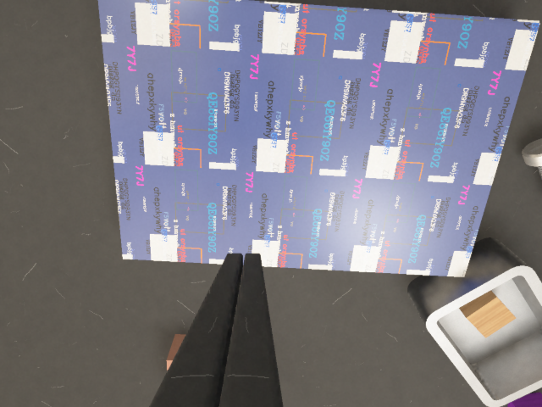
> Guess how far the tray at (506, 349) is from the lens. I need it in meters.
Roughly 0.314 m.
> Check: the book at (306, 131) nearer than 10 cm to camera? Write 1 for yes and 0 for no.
0
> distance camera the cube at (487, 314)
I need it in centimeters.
Roughly 27.1 cm.
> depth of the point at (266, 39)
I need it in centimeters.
Roughly 20.5 cm.
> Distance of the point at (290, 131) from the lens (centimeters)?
Roughly 22.4 cm.
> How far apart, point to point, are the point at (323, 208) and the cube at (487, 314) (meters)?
Roughly 0.145 m.
